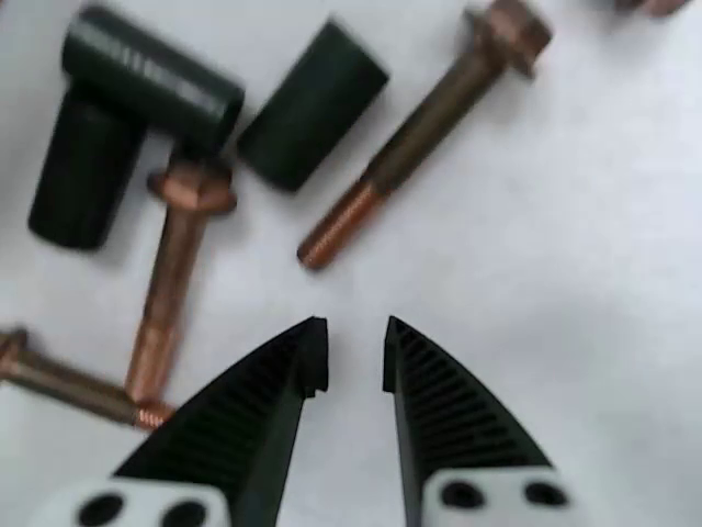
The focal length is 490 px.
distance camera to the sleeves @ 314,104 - 11.2 cm
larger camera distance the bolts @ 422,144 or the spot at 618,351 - the spot at 618,351
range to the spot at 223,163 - 12.8 cm
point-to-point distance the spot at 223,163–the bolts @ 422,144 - 5.1 cm
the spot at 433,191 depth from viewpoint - 13.5 cm
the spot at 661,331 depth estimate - 14.8 cm
